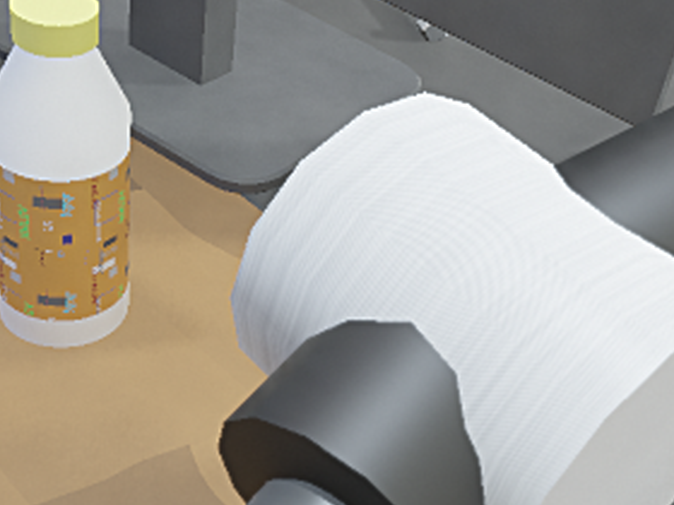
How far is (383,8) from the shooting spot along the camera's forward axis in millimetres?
772

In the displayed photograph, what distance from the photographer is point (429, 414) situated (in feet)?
0.854

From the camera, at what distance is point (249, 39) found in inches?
27.23

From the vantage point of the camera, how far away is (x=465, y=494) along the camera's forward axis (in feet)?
0.845

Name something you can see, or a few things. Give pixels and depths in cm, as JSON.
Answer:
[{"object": "bottle", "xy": [58, 174], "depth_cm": 43.8}]
